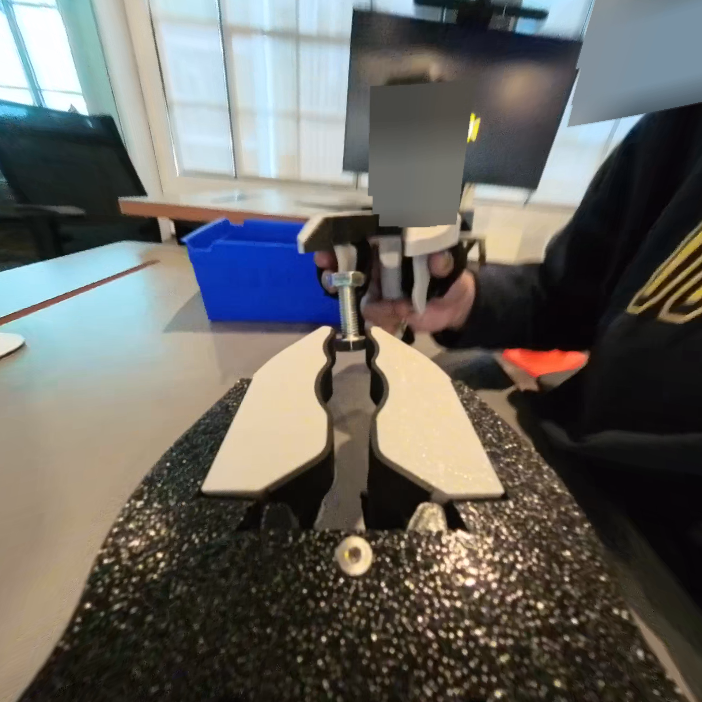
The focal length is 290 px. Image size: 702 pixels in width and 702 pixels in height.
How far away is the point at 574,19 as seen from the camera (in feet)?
9.532

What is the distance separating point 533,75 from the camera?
7.121 ft

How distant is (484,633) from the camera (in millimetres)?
42

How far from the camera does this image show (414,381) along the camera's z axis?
3.72 inches

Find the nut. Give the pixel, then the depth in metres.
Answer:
(350,344), 0.126 metres

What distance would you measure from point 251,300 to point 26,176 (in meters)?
1.275

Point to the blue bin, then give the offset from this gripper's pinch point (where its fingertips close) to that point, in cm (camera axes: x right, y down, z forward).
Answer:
(258, 281), offset (-11.4, -7.7, 22.0)

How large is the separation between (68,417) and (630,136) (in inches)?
19.73

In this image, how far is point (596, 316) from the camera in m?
0.282

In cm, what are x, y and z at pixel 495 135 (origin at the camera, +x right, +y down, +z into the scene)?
(115.8, -172.6, 235.9)

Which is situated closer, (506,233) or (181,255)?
(181,255)

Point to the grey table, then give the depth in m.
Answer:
[94,372], 0.277 m

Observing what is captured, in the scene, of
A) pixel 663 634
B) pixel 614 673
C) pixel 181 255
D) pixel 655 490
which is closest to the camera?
pixel 614 673

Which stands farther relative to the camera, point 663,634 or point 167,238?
point 167,238

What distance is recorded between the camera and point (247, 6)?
2955 millimetres

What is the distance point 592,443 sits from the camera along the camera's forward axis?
18.9 cm

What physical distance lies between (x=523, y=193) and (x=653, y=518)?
445.8 centimetres

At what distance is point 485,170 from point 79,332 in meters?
2.988

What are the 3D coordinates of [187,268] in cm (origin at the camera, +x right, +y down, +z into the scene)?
(-33.0, -16.7, 59.4)

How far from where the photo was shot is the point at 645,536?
0.590ft
